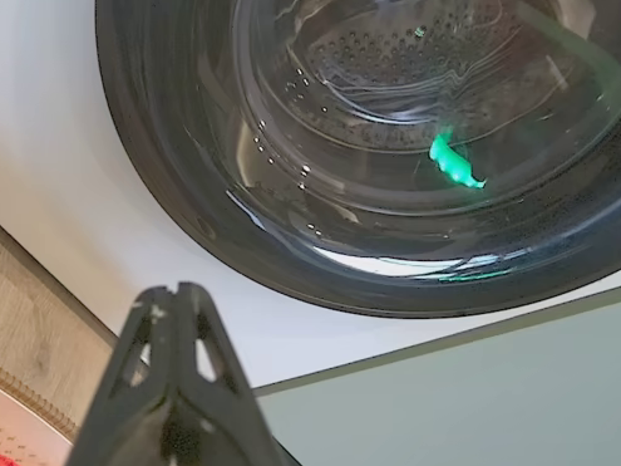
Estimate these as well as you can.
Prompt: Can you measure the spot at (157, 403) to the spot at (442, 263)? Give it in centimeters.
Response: 51.1

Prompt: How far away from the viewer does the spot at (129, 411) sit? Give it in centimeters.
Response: 7.7

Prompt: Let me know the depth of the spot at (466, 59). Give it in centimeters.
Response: 49.5

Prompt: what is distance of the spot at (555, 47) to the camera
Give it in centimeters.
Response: 48.5

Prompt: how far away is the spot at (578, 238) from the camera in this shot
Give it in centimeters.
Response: 54.8

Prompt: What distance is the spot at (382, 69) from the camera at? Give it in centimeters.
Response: 50.3

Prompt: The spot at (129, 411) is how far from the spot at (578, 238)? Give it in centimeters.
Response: 52.7

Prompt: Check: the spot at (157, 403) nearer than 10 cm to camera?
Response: yes

